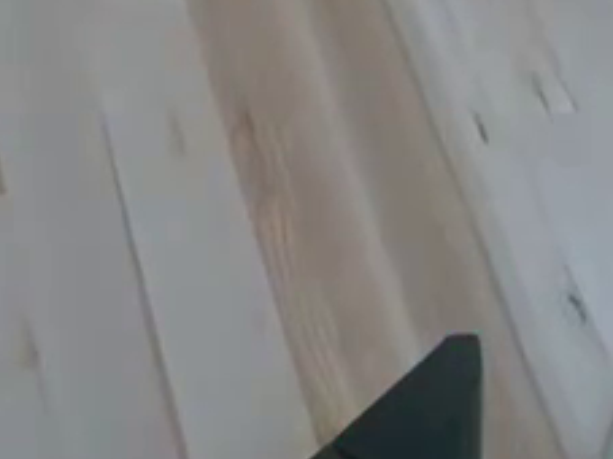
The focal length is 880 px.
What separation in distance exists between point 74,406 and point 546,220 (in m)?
0.182

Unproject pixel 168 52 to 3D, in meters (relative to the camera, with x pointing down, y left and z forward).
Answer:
(-0.071, 0.053, 0.366)

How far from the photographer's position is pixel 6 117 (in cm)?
37.3

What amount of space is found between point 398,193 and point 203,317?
84mm

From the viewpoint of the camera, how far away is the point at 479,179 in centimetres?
32.2

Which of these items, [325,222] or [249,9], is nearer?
[325,222]

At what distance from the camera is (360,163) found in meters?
0.335

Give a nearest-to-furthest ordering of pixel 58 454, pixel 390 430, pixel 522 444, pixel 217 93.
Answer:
pixel 390 430, pixel 522 444, pixel 58 454, pixel 217 93

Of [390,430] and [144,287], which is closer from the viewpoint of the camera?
[390,430]

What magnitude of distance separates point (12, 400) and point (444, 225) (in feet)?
0.547

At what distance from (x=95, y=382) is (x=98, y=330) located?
0.019 meters

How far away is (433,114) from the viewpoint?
0.334 meters

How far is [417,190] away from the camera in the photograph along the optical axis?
327mm

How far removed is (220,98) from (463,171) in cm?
10.1

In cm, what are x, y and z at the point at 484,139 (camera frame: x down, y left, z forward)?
(-3.4, -6.8, 32.7)

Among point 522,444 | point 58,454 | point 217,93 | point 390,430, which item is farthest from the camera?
point 217,93

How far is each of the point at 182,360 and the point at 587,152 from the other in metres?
0.166

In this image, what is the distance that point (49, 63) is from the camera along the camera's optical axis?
37.6 centimetres

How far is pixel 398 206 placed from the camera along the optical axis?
0.326m

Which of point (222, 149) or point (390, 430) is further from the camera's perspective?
point (222, 149)

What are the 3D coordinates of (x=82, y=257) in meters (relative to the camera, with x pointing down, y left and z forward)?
(0.010, 0.081, 0.348)

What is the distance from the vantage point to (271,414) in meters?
0.315

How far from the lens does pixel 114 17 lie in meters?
0.376
